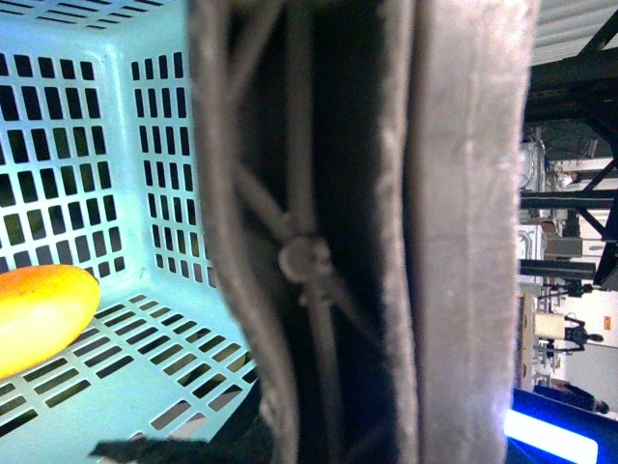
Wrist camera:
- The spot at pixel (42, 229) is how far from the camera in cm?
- 27.5 centimeters.
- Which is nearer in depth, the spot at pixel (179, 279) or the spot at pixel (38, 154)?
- The spot at pixel (38, 154).
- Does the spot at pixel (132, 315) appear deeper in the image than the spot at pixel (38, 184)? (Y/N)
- Y.
